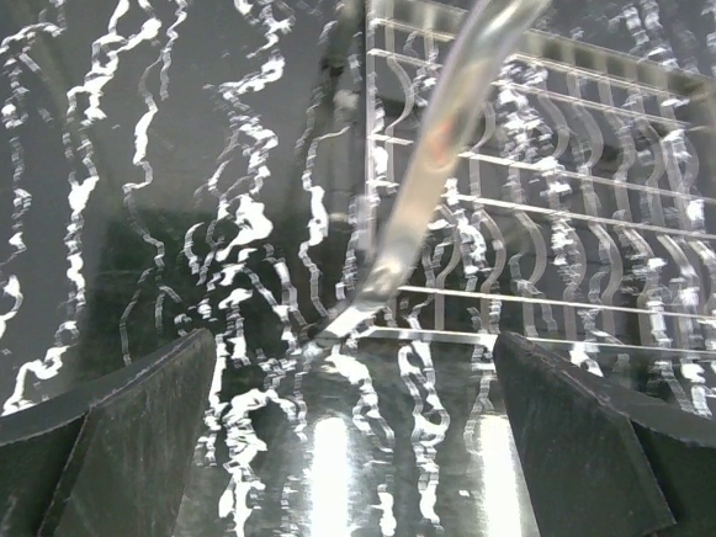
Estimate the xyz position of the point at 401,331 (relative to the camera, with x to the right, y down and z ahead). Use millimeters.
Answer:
(35, 52, 390)

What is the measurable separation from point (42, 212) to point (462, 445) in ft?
1.18

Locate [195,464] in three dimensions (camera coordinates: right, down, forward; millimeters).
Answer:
(-111, 134, 324)

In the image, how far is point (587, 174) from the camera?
501mm

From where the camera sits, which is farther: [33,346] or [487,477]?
[487,477]

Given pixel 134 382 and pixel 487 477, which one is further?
pixel 487 477

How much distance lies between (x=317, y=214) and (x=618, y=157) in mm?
349

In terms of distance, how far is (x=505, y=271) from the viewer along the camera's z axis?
43.7cm

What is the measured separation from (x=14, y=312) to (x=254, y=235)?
171 millimetres

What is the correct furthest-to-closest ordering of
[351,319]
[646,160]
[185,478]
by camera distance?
[646,160] → [351,319] → [185,478]

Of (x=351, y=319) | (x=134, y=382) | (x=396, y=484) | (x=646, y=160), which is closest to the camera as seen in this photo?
(x=134, y=382)

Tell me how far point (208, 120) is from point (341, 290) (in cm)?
18.0

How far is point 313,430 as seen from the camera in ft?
1.15

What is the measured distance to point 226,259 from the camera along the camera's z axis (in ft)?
1.22

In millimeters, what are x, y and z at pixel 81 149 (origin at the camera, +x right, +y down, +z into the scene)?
(-210, -91, 367)

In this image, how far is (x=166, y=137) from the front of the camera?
38.8 cm

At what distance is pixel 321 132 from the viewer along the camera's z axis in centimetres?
42.8

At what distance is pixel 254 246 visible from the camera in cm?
38.1

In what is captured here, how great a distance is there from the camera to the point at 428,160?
0.20m

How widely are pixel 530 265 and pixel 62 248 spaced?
387 millimetres

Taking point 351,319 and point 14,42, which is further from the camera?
point 14,42

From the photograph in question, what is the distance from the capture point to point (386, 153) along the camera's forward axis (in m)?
0.44

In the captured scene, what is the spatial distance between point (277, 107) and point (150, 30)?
0.409 ft
